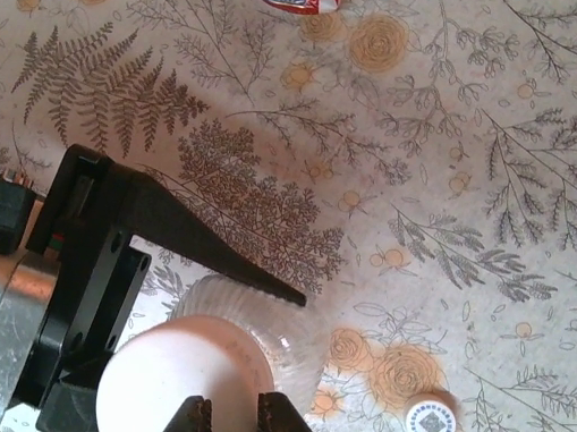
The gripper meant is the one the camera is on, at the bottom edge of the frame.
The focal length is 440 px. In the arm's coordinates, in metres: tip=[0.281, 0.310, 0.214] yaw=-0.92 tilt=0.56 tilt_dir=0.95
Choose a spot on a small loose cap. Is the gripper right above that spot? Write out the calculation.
Small loose cap: pixel (430, 421)
Spot straight below the gripper: (236, 416)
Offset right in the picture ≈ 0.086 m
Offset up in the picture ≈ -0.052 m
Picture right, in the arm's axes = (cos(yaw), sin(yaw)) = (cos(-0.92), sin(-0.92)) = (0.606, -0.796)
Picture up, in the arm's axes = (-sin(yaw), cos(yaw)) = (0.796, 0.606)
Move = offset right × picture right + offset up × picture up = 0.086 × (0.606, -0.796) + (-0.052) × (0.796, 0.606) = (0.011, -0.100) m
Target = tip + move = (0.281, 0.310) + (0.011, -0.100) = (0.292, 0.210) m
Length of the move = √(0.011² + (-0.100)²) = 0.101 m
Lined up (within 0.02 m)? 0.101 ≥ 0.02, so no
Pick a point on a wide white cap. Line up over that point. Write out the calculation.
Wide white cap: pixel (152, 401)
Spot straight below the gripper: (236, 416)
Offset right in the picture ≈ -0.020 m
Offset up in the picture ≈ 0.002 m
Picture right, in the arm's axes = (cos(yaw), sin(yaw)) = (cos(-0.92), sin(-0.92)) = (0.606, -0.796)
Picture up, in the arm's axes = (-sin(yaw), cos(yaw)) = (0.796, 0.606)
Move = offset right × picture right + offset up × picture up = -0.020 × (0.606, -0.796) + 0.002 × (0.796, 0.606) = (-0.011, 0.017) m
Target = tip + move = (0.281, 0.310) + (-0.011, 0.017) = (0.270, 0.327) m
Length of the move = √((-0.011)² + 0.017²) = 0.02025 m
Lined up already (within 0.02 m)? 0.02025 ≥ 0.02, so no
